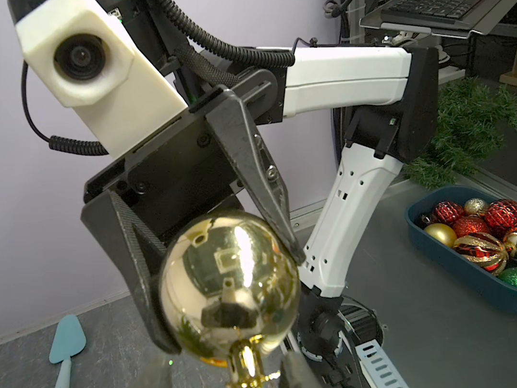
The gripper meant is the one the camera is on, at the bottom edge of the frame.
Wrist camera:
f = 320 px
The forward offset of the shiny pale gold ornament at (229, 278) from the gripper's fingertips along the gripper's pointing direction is 0.020 metres.
